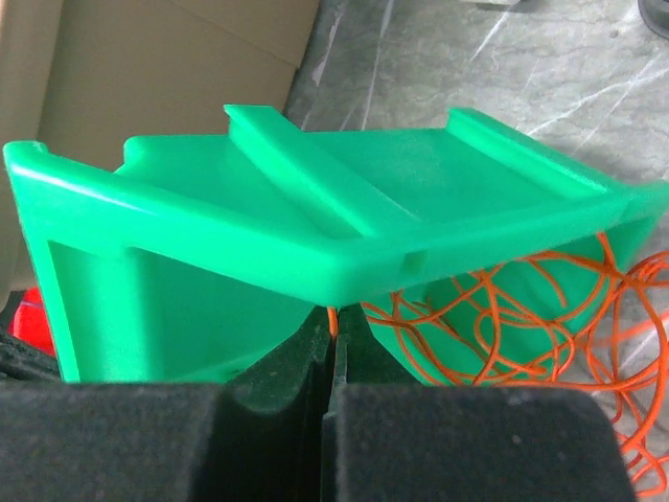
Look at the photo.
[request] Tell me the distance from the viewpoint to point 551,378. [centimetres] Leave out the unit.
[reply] 19.3
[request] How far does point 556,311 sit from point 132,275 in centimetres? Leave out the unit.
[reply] 16.4
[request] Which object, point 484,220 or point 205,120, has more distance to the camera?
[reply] point 205,120
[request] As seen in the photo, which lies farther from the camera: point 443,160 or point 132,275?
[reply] point 443,160
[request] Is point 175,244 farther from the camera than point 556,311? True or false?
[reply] false
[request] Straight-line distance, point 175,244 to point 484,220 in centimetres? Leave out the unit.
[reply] 6.8
